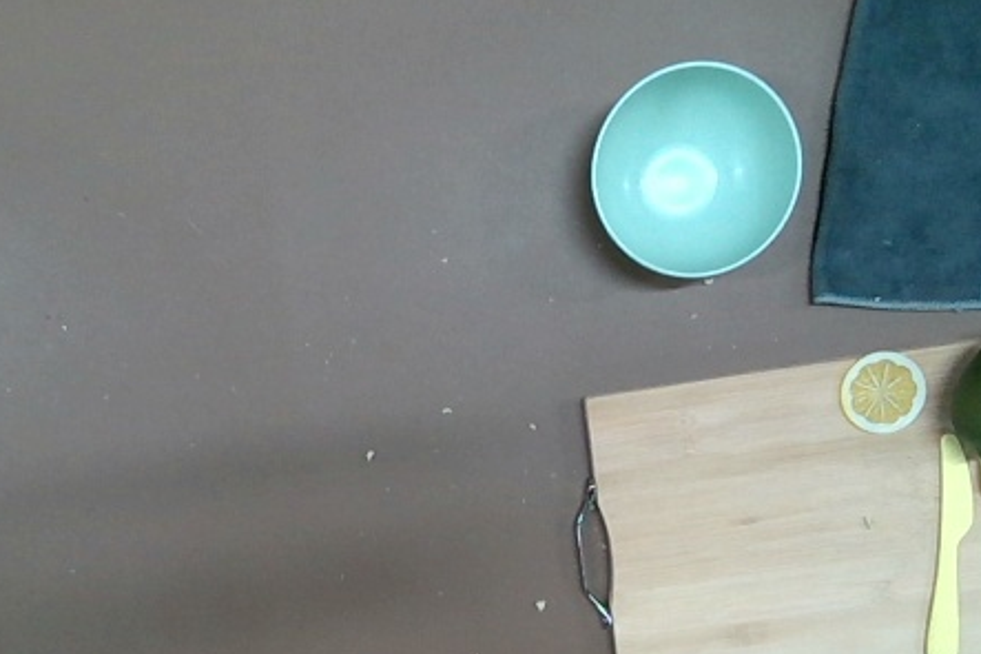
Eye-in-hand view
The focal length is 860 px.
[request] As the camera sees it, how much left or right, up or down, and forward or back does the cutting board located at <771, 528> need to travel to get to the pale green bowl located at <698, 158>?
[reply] Left 65 millimeters, up 257 millimeters and back 40 millimeters.
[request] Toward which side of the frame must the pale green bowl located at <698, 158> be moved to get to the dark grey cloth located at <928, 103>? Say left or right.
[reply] Right.
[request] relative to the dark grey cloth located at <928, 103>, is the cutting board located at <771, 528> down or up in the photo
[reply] Down.
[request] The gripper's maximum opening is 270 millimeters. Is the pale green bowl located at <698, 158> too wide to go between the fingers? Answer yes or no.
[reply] No.
